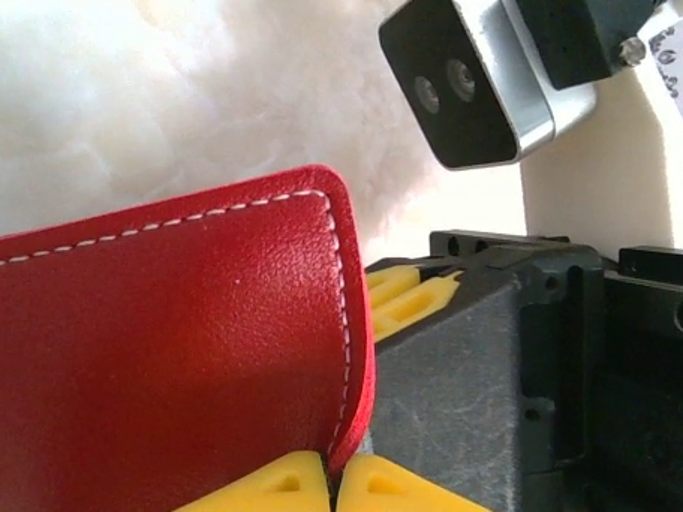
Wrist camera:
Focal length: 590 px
Let me know the depth of the card holder at column 144, row 385. Answer: 84 millimeters.
In this picture, how far from the camera is pixel column 327, row 39? Answer: 204 millimeters.
Give me the range from the camera to pixel column 32, row 151. Answer: 107 millimeters.
For this image, determine the depth of pixel column 539, row 264. Answer: 114 millimeters.
Which one is closer to the lens, pixel column 550, row 154 or pixel column 23, row 165, in this image? Answer: Pixel column 23, row 165.
I need the actual distance from pixel column 327, row 39 to the card holder at column 144, row 385, not the on-screen one. Answer: 154 millimeters.
How far does pixel column 89, row 463 lie from the point of view of this shot? Answer: 86 millimeters.
What depth would a depth sensor at the camera report for pixel column 165, row 482? Answer: 88 millimeters.
